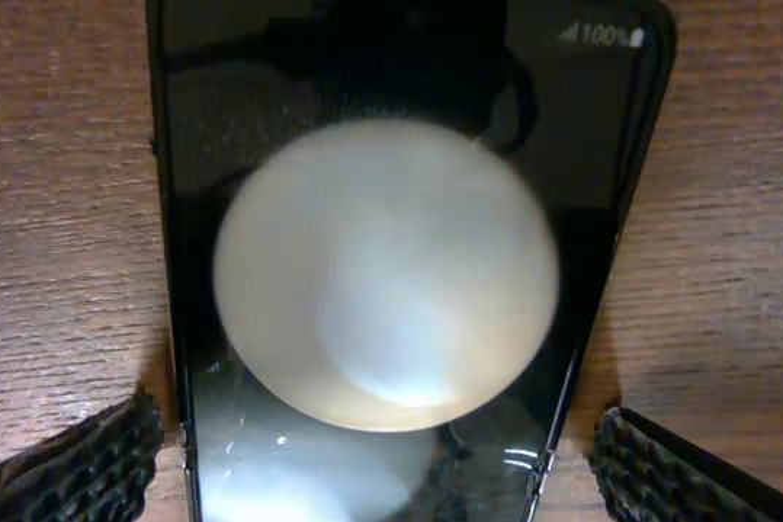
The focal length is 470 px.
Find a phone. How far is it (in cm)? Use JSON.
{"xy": [532, 73], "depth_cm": 7.2}
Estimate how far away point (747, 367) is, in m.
0.092
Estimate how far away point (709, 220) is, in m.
0.081
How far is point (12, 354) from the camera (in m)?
0.091
